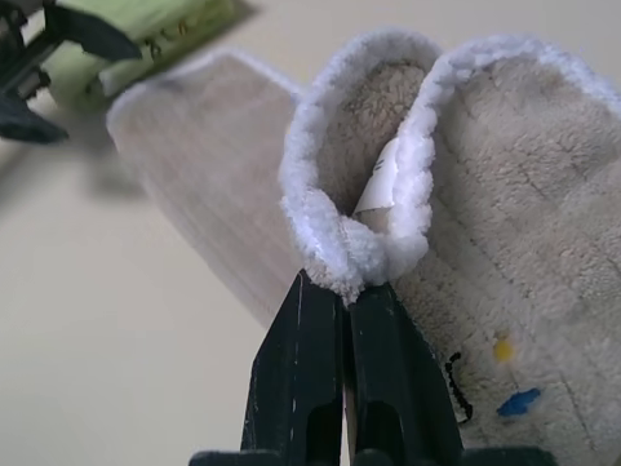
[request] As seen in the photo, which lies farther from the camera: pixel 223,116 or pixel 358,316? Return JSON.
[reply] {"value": "pixel 223,116"}
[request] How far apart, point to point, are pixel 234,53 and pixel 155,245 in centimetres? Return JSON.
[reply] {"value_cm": 17.6}
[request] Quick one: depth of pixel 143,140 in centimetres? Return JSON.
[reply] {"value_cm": 35.0}
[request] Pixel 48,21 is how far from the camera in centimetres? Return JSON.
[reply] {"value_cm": 33.9}
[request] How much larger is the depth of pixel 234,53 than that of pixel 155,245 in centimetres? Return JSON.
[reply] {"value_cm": 9.5}
